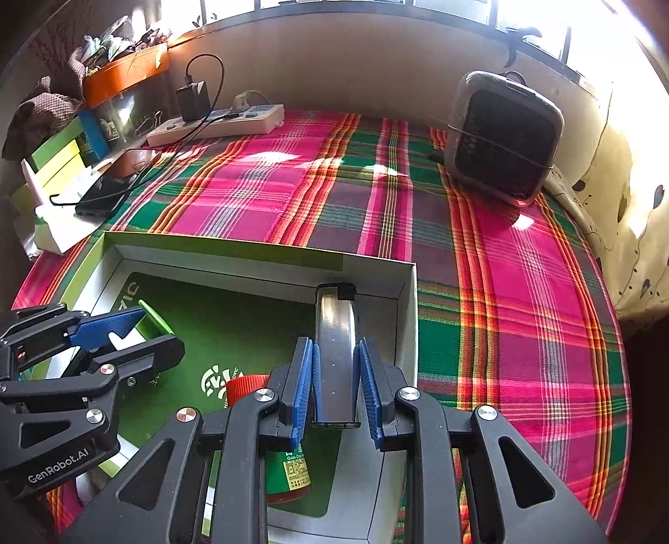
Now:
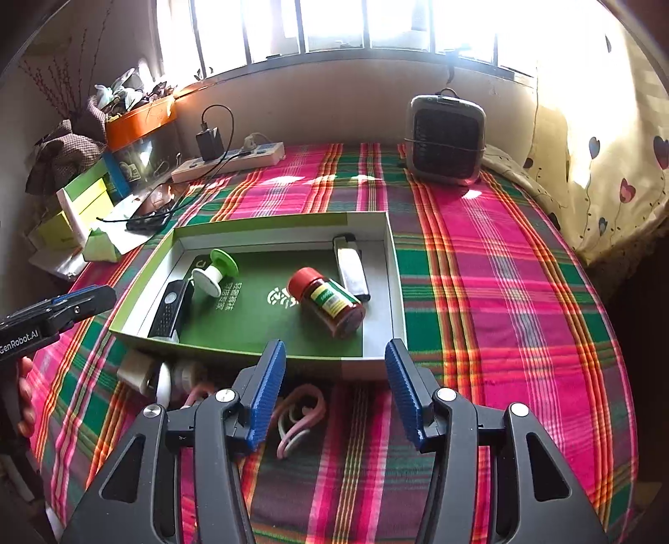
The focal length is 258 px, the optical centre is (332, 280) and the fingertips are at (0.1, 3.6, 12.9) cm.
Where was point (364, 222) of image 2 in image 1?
[369, 270]
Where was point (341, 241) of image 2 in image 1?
[330, 295]
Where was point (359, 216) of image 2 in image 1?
[361, 261]
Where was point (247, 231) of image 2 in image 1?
[196, 253]
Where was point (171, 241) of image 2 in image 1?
[100, 252]
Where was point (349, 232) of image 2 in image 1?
[344, 281]
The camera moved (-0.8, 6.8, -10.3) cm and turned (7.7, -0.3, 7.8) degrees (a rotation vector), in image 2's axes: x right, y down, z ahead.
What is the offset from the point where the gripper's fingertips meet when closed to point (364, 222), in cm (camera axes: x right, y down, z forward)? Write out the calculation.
In image 1: (369, 270)
Lens distortion: small
Corrected for the turn = (369, 270) rotated by (-7.7, 0.3, -7.8) degrees = (371, 300)
Disparity in y = 300 - 222 = 78 px
Pixels from centre = 300 - 280 = 20 px
Depth = (focal length * move down - pixels from centre * move ahead) / disparity = (258 * 6.8 - 20 * (-10.3)) / 78 = (1754.4 - (-206)) / 78 = 1960.4 / 78 = 25.1 cm
Right of the camera ~ 3.2 cm
Down from the camera ~ -5.8 cm
Offset = (right, down, depth) - fingertips = (3.2, -5.8, 25.1) - (0.1, 3.6, 12.9) = (3.1, -9.4, 12.2) cm
Would closing now pinch that exact spot? no
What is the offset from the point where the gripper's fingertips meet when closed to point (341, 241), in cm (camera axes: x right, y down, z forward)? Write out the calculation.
In image 1: (330, 295)
Lens distortion: small
Corrected for the turn = (330, 295) rotated by (-7.7, 0.3, -7.8) degrees = (336, 330)
Disparity in y = 330 - 241 = 89 px
Pixels from centre = 330 - 280 = 50 px
Depth = (focal length * move down - pixels from centre * move ahead) / disparity = (258 * 6.8 - 50 * (-10.3)) / 89 = (1754.4 - (-515)) / 89 = 2269.4 / 89 = 25.5 cm
Right of the camera = (x - centre x) * depth / focal length = (341 - 332) * 25.5 / 258 = 0.9 cm
Down from the camera = (y - centre y) * depth / focal length = (241 - 280) * 25.5 / 258 = -3.9 cm
Offset = (right, down, depth) - fingertips = (0.9, -3.9, 25.5) - (0.1, 3.6, 12.9) = (0.8, -7.5, 12.6) cm
Would closing now pinch that exact spot? no
